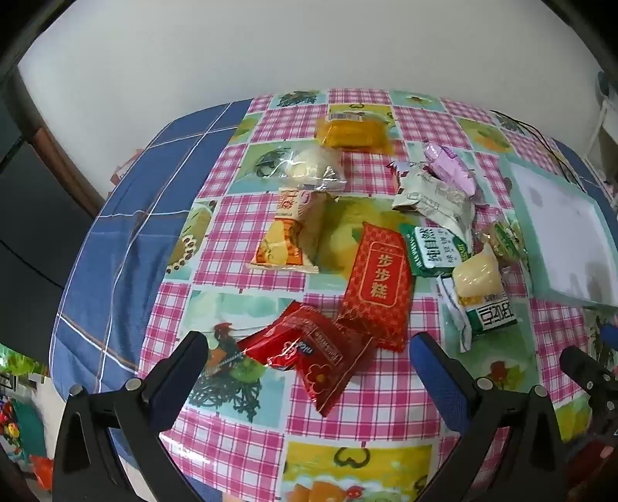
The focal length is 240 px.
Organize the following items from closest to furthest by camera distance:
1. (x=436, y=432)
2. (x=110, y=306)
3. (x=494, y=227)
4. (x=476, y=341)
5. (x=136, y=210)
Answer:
1. (x=436, y=432)
2. (x=476, y=341)
3. (x=494, y=227)
4. (x=110, y=306)
5. (x=136, y=210)

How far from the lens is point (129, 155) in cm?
63.9

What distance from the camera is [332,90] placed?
40.2cm

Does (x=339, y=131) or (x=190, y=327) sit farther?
(x=339, y=131)

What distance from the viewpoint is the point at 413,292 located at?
0.196m

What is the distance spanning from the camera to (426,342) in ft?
0.301

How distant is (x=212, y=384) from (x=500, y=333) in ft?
0.878

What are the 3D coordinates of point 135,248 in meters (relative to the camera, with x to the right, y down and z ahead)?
(-0.243, -0.024, 0.271)

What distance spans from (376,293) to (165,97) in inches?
29.24

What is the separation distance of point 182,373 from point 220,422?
128 mm

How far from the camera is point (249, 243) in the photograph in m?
0.247

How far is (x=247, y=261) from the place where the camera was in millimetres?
236

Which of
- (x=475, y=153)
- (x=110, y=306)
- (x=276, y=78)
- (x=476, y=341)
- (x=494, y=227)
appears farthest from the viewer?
(x=276, y=78)

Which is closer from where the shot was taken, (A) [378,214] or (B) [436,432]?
(B) [436,432]

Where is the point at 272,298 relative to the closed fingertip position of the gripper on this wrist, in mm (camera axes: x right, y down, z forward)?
(-32, -5, 82)

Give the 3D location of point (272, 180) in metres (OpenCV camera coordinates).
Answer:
(-0.046, -0.109, 0.290)

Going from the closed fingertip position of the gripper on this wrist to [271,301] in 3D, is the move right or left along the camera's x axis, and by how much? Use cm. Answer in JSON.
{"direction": "left", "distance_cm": 3.3}

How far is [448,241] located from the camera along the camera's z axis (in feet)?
0.592

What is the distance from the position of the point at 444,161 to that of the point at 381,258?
0.493 feet

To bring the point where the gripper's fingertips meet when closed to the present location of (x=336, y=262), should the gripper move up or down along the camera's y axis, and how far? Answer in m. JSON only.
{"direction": "up", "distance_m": 0.037}

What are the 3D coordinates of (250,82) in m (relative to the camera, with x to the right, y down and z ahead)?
(-0.135, -0.433, 0.425)

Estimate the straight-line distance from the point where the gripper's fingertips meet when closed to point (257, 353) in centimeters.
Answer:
5.1

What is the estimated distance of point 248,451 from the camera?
0.145m

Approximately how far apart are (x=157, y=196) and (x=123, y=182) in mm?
182

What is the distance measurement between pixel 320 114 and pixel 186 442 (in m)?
0.494

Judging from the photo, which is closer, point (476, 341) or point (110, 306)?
point (476, 341)

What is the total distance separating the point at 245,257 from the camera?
23.8 centimetres
